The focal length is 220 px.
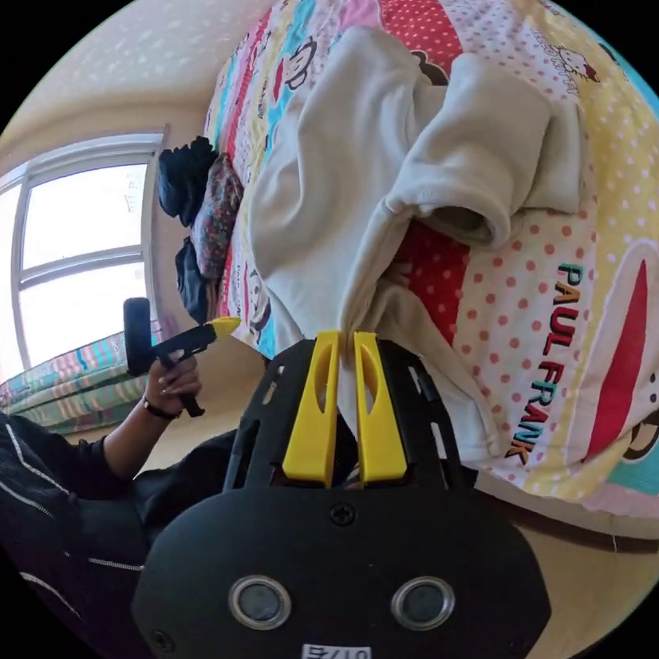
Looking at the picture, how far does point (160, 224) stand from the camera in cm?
133.6

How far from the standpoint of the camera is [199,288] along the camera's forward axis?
80.6 centimetres

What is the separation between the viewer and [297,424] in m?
0.07

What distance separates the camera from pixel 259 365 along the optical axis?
2.17 metres

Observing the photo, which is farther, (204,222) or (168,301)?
(168,301)

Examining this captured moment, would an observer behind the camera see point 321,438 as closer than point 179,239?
Yes

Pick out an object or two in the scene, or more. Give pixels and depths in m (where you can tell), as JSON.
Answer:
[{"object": "window", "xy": [79, 238]}, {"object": "jacket", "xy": [342, 175]}, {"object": "floral pillow", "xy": [213, 215], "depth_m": 0.630}]

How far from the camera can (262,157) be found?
17.39 inches

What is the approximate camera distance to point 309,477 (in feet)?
0.18

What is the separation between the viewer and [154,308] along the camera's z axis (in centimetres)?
147.4

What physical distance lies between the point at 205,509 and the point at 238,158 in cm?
83.9

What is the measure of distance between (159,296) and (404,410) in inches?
78.41

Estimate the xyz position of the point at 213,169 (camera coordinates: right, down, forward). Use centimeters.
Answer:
(-44.8, -61.2, 66.7)

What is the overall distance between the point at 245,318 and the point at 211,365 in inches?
59.43

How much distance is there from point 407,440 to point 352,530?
3.4 cm

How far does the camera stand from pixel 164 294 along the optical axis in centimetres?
150.5

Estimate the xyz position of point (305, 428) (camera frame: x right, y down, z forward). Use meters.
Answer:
(-0.008, 0.033, 0.069)
